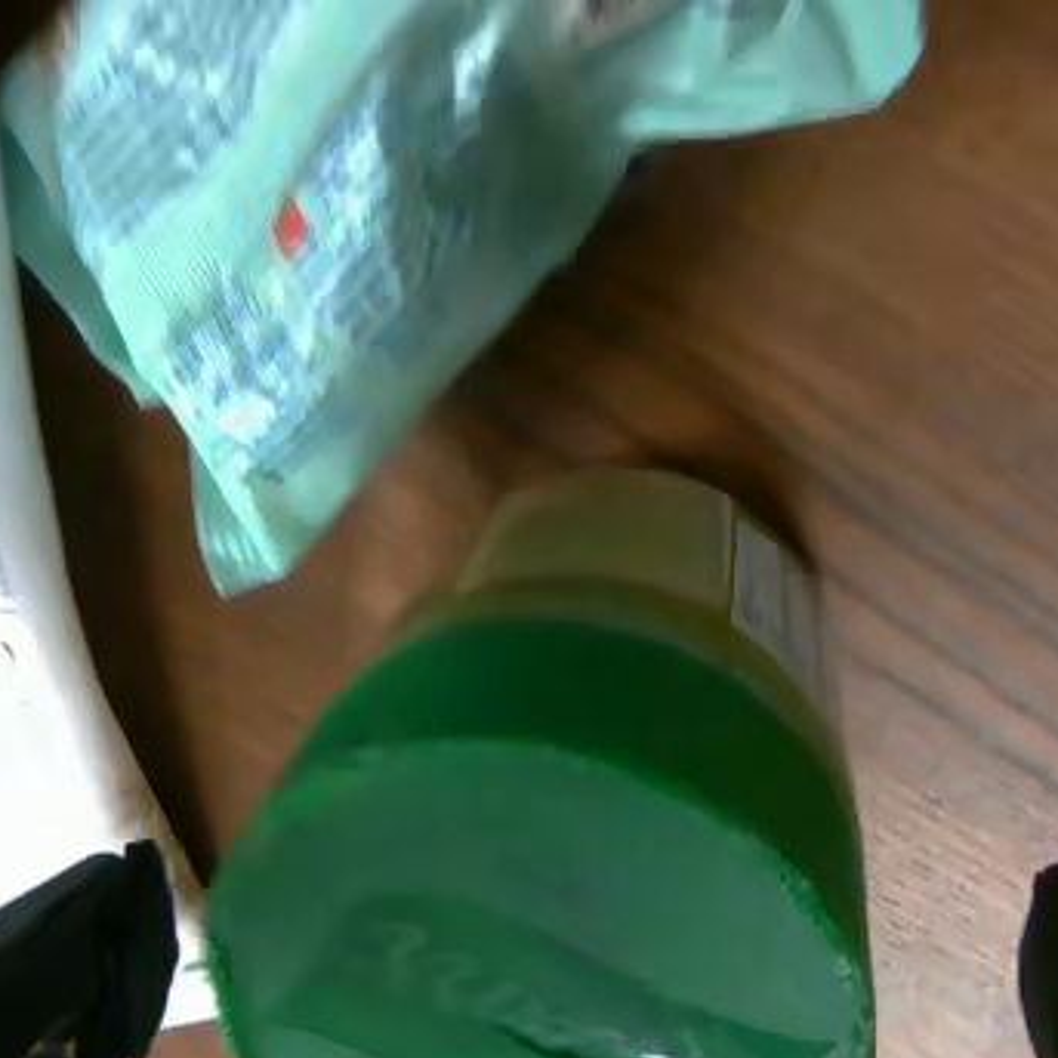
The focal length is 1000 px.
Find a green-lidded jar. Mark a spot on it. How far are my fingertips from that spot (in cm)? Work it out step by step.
Where the fingertips would meet: at (568, 919), depth ≈ 9.5 cm
Green-lidded jar: at (541, 920), depth ≈ 8.7 cm
Ahead = object depth − fingertip depth = 8.7 − 9.5 = -0.8 cm
Right of the fingertips ≈ -0.2 cm
Down from the fingertips ≈ -0.3 cm
Distance = √(ahead² + right² + down²) = √((-0.8)² + (-0.2)² + (-0.3)²) = 0.9 cm
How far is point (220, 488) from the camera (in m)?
0.138
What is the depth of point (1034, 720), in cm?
16.5
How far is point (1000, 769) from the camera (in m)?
0.169
